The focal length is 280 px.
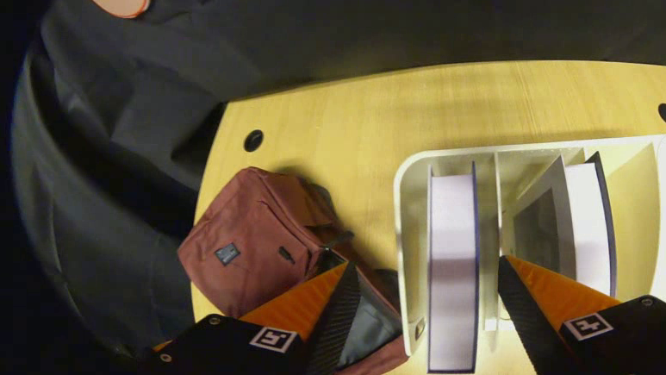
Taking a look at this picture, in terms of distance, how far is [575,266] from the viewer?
0.11 meters

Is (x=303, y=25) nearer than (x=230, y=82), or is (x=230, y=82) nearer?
(x=303, y=25)

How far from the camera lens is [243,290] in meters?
0.38

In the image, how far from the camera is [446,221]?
153 mm

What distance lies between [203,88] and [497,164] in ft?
1.80

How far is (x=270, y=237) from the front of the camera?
14.02 inches

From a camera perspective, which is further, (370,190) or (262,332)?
(370,190)

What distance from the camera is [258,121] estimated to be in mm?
576

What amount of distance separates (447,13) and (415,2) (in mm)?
44

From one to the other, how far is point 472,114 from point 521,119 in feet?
0.27

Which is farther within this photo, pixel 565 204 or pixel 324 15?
pixel 324 15

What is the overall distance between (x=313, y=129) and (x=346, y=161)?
10.6cm

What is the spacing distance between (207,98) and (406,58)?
446 millimetres

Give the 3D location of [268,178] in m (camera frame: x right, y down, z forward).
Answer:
(-0.087, -0.011, 0.363)

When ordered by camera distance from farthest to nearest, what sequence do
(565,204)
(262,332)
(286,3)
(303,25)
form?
(303,25), (286,3), (565,204), (262,332)

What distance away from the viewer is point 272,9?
258 mm

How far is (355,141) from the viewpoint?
18.04 inches

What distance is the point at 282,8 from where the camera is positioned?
0.25 meters

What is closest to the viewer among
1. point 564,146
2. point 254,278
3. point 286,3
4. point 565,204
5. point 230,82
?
point 565,204

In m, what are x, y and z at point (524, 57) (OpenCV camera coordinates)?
(0.280, -0.223, 0.300)

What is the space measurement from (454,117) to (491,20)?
0.19 m

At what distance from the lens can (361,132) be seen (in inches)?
18.07

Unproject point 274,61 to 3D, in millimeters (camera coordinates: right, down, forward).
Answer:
(-105, -215, 390)
